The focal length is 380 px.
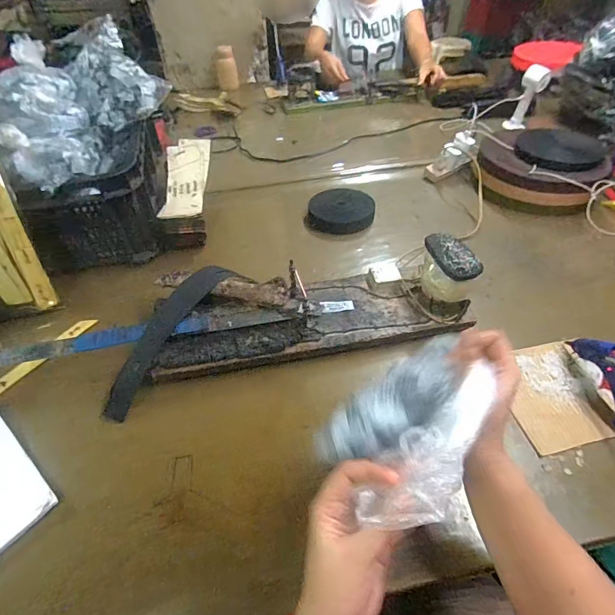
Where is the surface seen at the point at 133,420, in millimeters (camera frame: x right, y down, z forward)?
(-241, 158, 513)

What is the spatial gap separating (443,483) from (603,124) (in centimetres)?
119.1

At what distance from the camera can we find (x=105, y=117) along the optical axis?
2.459 feet

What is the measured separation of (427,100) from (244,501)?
1377mm

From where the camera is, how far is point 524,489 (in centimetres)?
34.3

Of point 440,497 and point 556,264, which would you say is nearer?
point 440,497

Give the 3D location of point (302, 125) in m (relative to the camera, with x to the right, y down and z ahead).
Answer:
(-0.019, -0.550, 1.195)

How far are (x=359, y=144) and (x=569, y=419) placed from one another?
34.90 inches

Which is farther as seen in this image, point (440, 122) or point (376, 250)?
point (440, 122)

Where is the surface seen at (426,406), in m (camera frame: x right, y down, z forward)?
(0.112, 0.096, 0.360)

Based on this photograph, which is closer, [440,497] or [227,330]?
[440,497]

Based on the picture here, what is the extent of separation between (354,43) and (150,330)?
4.853ft

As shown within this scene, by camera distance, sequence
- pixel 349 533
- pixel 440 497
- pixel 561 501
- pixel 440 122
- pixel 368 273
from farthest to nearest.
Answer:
pixel 440 122 > pixel 368 273 > pixel 561 501 > pixel 349 533 > pixel 440 497

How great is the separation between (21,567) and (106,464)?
12.5 cm

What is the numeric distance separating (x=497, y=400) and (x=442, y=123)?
1038 mm

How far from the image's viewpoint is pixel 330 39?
5.038 ft

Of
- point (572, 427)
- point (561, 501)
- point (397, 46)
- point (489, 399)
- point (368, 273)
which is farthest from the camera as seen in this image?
point (397, 46)

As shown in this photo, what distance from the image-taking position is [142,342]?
54.5 cm

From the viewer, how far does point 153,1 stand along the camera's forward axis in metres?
1.311

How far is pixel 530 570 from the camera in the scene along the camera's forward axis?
1.060 feet

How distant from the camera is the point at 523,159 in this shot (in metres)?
0.879

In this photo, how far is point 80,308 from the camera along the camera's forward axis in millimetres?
702

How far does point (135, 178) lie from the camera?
67.1 centimetres
